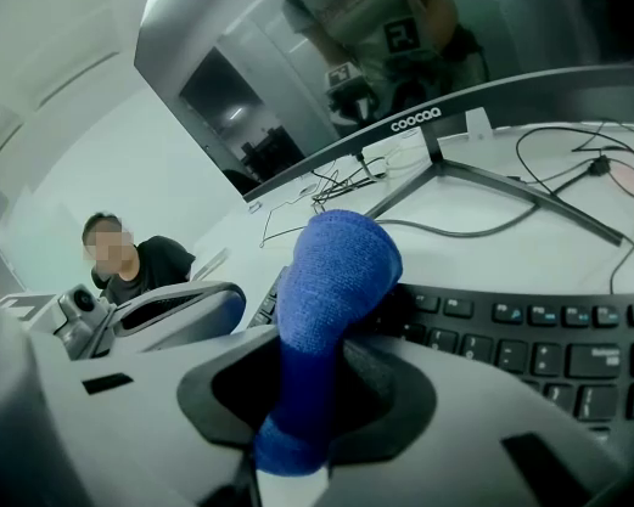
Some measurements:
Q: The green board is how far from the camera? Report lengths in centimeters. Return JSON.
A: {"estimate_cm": null}
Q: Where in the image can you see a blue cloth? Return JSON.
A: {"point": [335, 276]}
